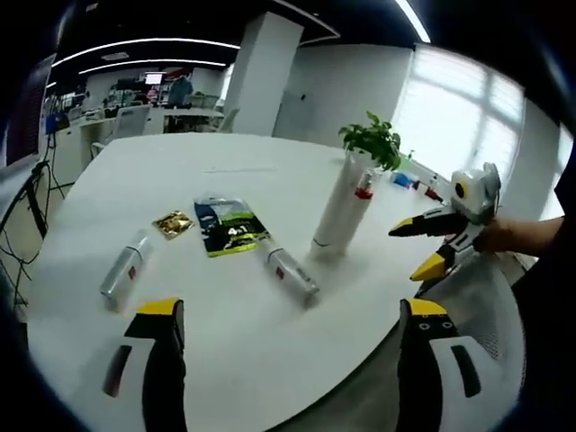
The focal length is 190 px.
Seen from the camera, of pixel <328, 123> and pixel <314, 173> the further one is pixel <328, 123>.
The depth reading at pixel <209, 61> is 4.01 metres.
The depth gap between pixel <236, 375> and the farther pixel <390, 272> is 0.21 metres.
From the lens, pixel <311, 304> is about 0.25 metres away.
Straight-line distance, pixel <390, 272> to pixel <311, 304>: 0.20 metres.
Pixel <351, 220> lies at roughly 0.32 metres from the camera.
